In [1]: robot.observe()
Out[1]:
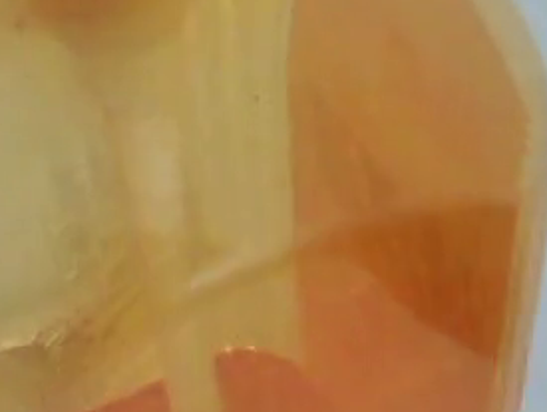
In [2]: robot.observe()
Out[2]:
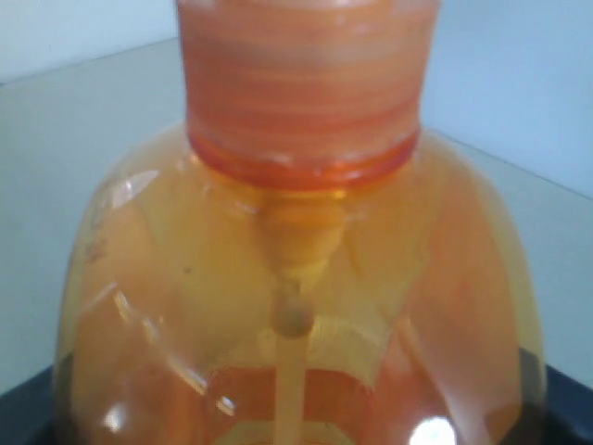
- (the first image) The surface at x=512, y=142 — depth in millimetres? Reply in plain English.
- Roughly 387 millimeters from the viewpoint.
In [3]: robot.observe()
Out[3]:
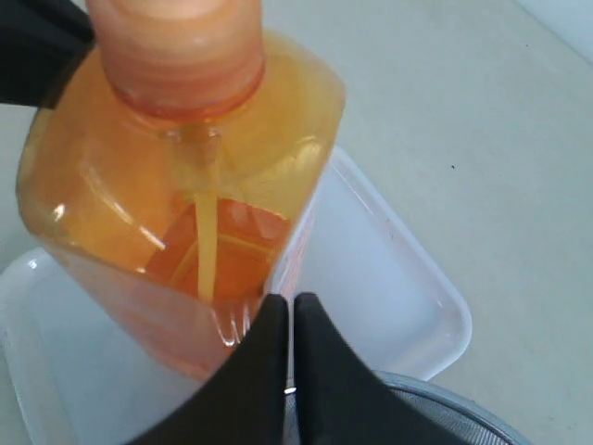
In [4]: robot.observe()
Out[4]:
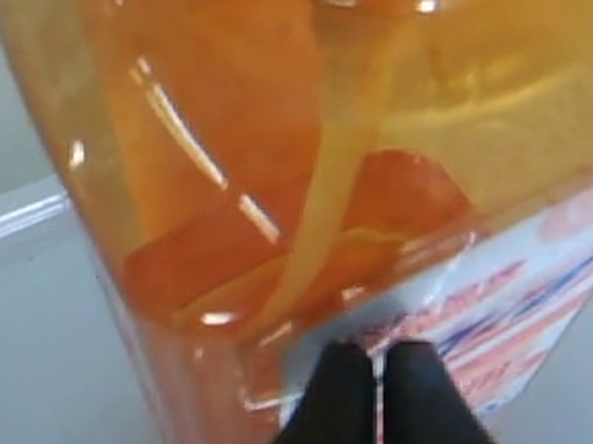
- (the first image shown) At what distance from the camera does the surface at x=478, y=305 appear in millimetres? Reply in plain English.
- The camera is 329 millimeters from the surface at x=478, y=305.
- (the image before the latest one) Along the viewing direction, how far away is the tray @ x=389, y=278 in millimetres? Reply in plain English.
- The camera is 325 millimeters from the tray @ x=389, y=278.
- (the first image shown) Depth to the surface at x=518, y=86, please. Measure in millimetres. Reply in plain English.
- Somewhere near 413 millimeters.
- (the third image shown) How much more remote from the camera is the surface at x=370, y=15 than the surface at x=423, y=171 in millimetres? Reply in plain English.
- The surface at x=370, y=15 sits 102 millimeters further back.
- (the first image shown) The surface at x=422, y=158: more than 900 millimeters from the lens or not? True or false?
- False
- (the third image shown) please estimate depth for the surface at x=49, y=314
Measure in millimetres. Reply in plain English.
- About 291 millimeters.
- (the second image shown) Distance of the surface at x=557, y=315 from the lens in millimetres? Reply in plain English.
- Looks like 353 millimeters.
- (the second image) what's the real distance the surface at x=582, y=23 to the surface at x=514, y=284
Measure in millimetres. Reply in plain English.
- I get 237 millimeters.
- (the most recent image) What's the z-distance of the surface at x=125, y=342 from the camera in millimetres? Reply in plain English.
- That's 314 millimeters.
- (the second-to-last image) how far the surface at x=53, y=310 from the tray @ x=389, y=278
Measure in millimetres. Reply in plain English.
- Estimated: 223 millimeters.
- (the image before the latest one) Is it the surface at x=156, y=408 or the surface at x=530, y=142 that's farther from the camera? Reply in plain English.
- Probably the surface at x=530, y=142.
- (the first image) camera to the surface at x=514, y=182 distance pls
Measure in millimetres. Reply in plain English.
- The surface at x=514, y=182 sits about 371 millimeters away.
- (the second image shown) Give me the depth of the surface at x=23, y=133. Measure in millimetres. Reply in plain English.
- 516 millimeters.
